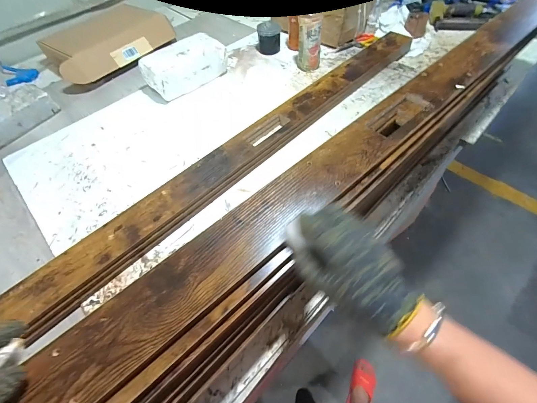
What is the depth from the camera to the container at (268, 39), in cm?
94.7
